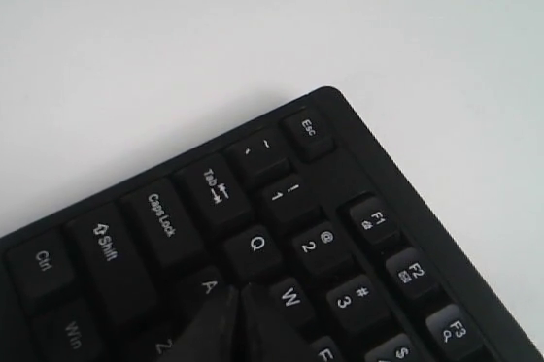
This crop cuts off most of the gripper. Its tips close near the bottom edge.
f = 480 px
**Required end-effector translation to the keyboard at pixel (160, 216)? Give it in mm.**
23 mm left, then 20 mm up, then 38 mm forward

